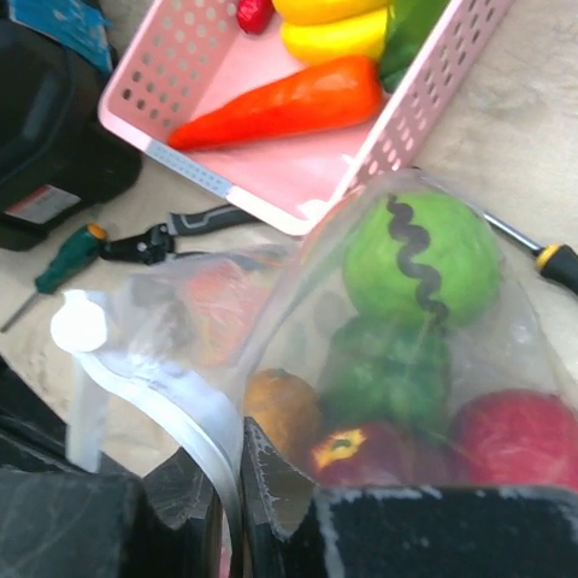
How far from the tips of my gripper is the pink basket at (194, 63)? Answer: roughly 35.9 centimetres
For alignment with the screwdriver at (76, 255), would you move the gripper left or right? Answer: left
pointing line of jaws within 4 centimetres of the banana at (322, 42) Answer: nope
From the camera, how far is the screwdriver at (76, 255)? Answer: roughly 46.4 centimetres
Straight-line distance, gripper fingertips to the carrot at (324, 99)? Answer: roughly 26.5 centimetres
